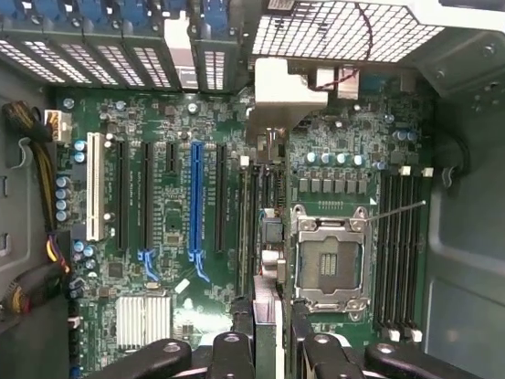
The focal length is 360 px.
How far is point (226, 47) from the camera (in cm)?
20.1
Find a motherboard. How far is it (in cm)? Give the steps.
Pixel: (171, 203)
Endpoints: (71, 233), (426, 216)
Span in pixels = sqrt((426 - 71)^2 + (233 - 216)^2) = 355 px
Real span: about 30.7 cm
Distance from the camera = focal length * real span / span in pixels = 360 * 30.7 / 355 = 31.1 cm
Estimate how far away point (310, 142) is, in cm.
30.9
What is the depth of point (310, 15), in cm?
20.2
